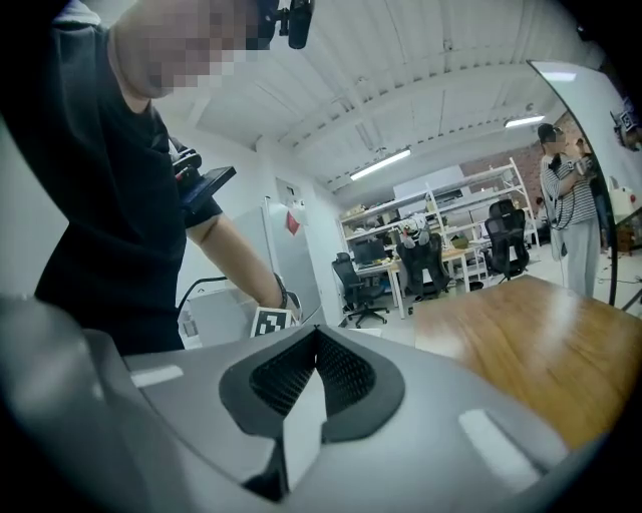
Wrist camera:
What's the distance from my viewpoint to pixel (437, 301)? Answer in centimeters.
56.4 cm

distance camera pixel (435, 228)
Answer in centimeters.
234.2 cm

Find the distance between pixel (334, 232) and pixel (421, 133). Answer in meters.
2.660 m

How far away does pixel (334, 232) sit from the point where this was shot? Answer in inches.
123.2 in

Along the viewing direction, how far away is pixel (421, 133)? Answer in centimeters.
211.7 cm

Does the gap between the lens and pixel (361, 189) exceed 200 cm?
yes

